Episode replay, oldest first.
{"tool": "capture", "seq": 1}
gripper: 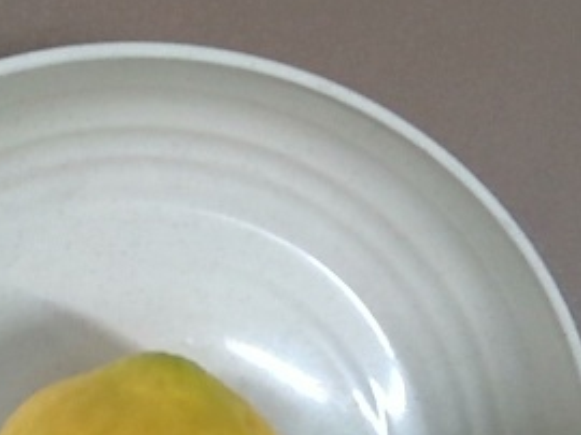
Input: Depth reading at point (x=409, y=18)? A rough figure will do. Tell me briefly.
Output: About 20cm from the camera.
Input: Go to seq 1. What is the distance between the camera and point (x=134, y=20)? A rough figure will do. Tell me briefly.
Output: 18cm from the camera.
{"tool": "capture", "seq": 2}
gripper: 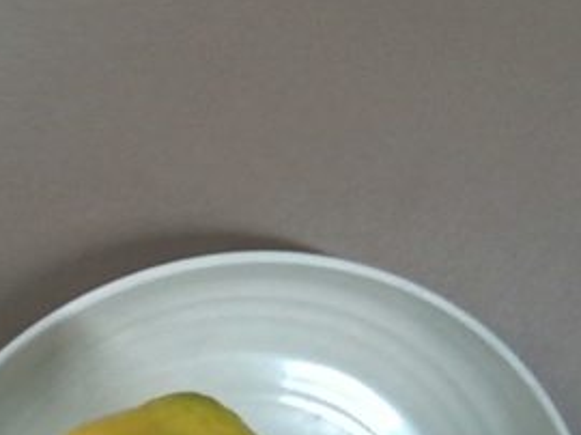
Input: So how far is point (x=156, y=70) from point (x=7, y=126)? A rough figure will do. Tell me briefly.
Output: I'd say 4cm.
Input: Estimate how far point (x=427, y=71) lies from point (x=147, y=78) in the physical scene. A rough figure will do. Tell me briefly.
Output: Best guess: 8cm.
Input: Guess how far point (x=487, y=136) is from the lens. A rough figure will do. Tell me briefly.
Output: Roughly 25cm.
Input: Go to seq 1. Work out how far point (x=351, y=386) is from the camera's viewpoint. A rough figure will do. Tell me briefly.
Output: That's 18cm.
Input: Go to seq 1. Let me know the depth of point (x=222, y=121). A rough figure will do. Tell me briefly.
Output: Approximately 17cm.
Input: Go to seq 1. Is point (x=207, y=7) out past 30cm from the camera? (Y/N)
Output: N
